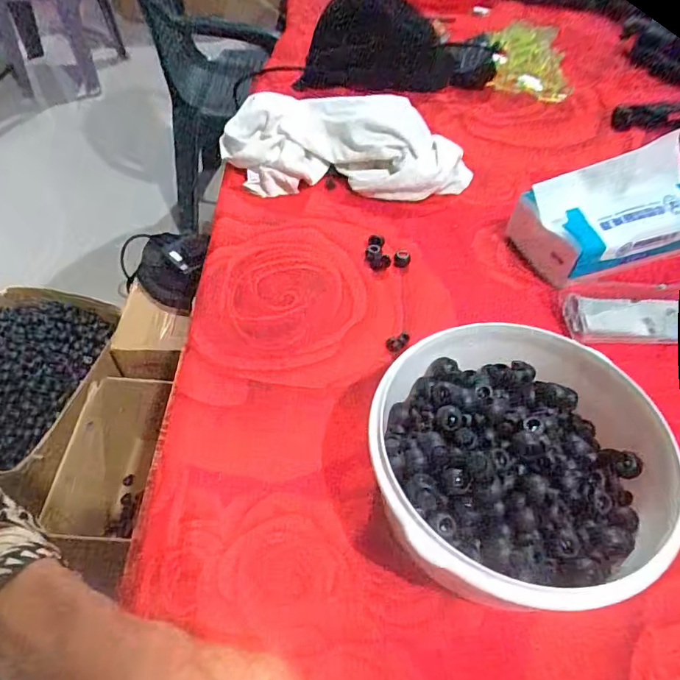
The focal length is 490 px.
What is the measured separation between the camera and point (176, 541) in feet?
0.980

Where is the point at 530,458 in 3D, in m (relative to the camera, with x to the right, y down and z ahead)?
(0.103, 0.064, 0.267)

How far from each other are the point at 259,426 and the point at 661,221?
37.4cm

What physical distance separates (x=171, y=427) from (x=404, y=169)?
33.2 centimetres

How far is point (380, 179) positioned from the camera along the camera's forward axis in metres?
0.510

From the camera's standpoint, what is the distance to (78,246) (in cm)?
185.2

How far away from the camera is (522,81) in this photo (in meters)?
0.675

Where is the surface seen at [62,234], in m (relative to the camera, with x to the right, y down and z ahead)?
(-1.039, -0.395, 1.847)

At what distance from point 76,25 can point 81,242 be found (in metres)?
0.715

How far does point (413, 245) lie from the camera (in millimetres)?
473

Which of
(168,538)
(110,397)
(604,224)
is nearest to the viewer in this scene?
(168,538)

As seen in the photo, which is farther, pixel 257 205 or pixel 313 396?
pixel 257 205

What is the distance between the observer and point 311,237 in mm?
480

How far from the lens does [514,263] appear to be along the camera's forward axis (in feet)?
1.501

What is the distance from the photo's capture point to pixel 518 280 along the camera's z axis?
0.444 meters

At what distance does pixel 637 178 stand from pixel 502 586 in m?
0.367

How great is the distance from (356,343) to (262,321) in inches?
3.16

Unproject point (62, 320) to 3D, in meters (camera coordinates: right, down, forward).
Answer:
(-0.442, -0.031, 0.785)

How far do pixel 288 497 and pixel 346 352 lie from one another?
0.413 ft

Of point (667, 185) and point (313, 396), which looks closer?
point (313, 396)

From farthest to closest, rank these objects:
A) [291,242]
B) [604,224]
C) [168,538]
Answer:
1. [291,242]
2. [604,224]
3. [168,538]

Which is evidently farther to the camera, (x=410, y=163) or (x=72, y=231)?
(x=72, y=231)

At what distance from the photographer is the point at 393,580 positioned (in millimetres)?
290
